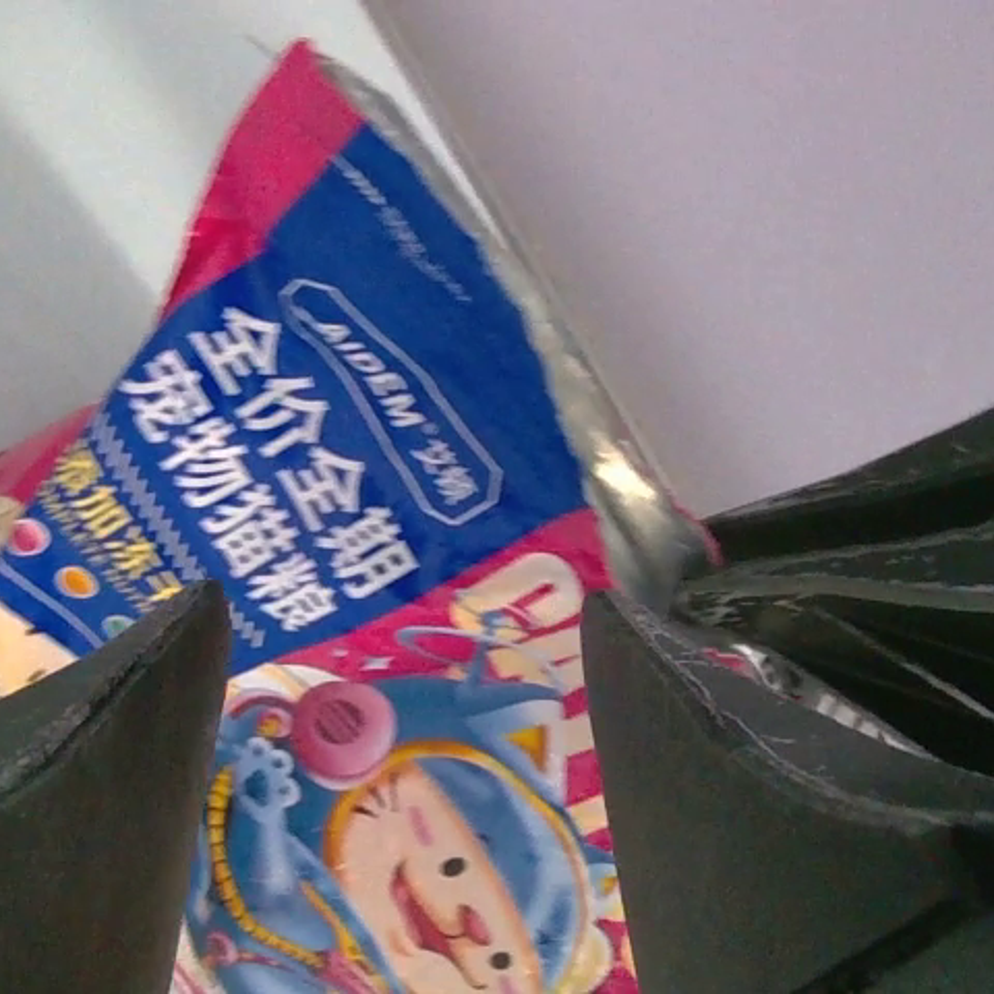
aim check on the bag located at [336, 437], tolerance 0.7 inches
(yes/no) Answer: no
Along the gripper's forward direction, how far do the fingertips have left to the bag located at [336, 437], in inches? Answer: 2.8
